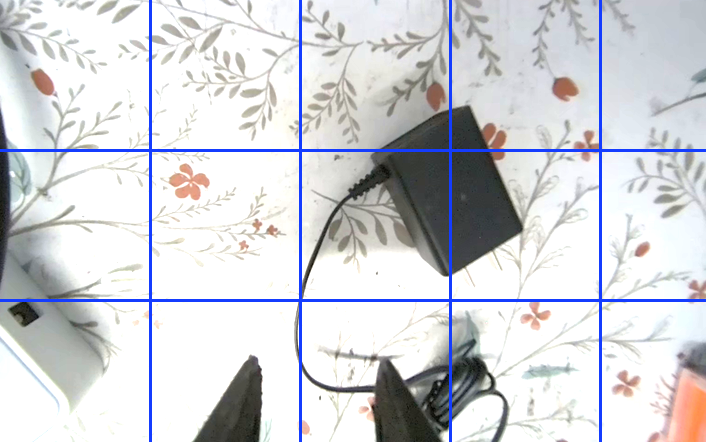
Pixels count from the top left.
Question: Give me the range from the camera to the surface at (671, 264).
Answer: 6.7 inches

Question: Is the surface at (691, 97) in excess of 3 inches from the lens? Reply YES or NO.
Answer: YES

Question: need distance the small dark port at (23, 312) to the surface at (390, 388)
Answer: 5.5 inches

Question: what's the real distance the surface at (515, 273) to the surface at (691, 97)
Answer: 4.2 inches

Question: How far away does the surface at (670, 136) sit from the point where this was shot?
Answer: 6.1 inches

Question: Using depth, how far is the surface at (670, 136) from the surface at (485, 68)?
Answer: 3.6 inches

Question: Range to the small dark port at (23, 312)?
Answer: 4.3 inches

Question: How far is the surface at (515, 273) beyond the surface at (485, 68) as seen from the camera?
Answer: 0.8 inches

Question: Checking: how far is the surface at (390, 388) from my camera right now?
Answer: 3.3 inches

